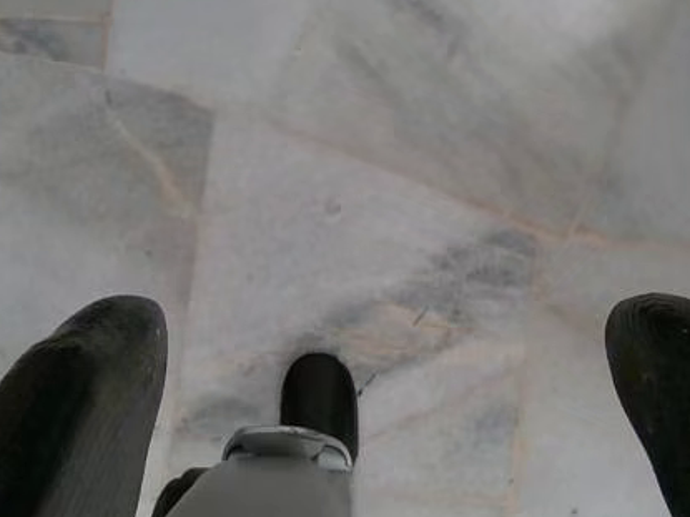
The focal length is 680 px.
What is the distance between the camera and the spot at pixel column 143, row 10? Estimated at 700 millimetres.
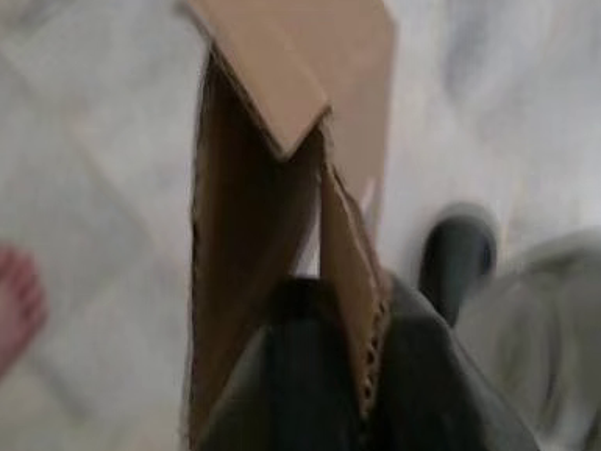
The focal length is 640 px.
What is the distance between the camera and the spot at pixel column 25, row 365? Estimated at 721 millimetres.
